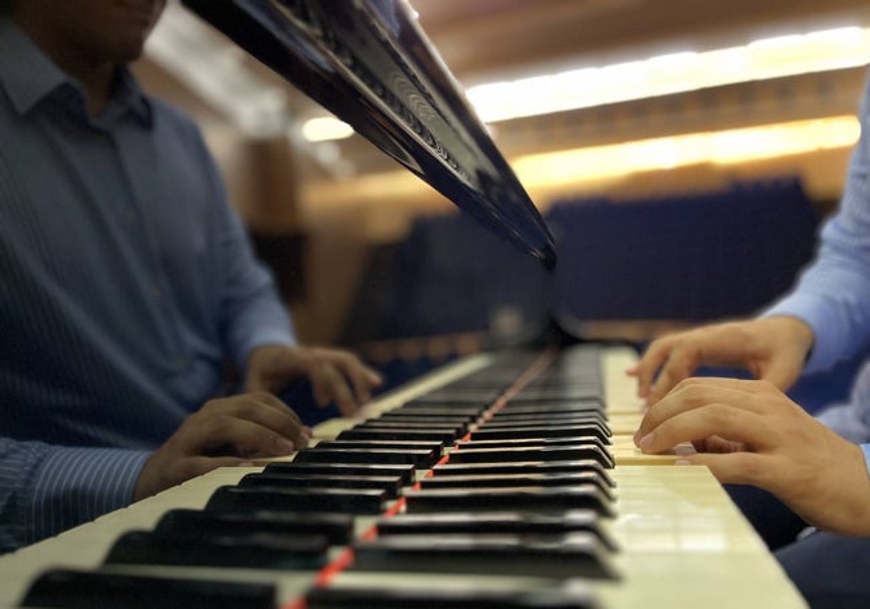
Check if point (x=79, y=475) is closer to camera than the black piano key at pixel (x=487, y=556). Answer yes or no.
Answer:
No
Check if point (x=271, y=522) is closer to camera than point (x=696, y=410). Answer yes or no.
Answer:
Yes
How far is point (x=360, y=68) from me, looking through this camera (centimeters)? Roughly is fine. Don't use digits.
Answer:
Forty-six centimetres
